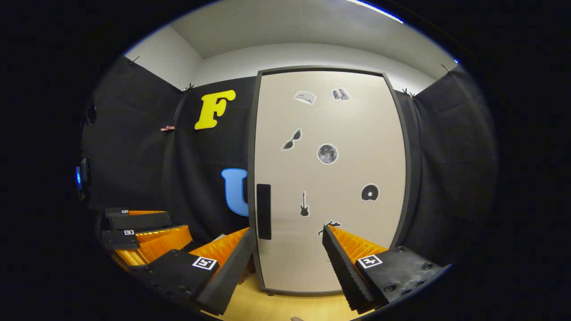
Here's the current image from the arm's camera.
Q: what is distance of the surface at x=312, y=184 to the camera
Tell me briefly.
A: The depth is 29.7 cm.
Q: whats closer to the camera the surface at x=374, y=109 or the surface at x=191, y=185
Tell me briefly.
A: The surface at x=374, y=109 is nearer the lens.
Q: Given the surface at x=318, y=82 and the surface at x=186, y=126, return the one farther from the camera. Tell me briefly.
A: The surface at x=186, y=126 sits farther back.
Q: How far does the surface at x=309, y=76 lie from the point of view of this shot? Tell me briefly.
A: 31.1 cm, roughly.
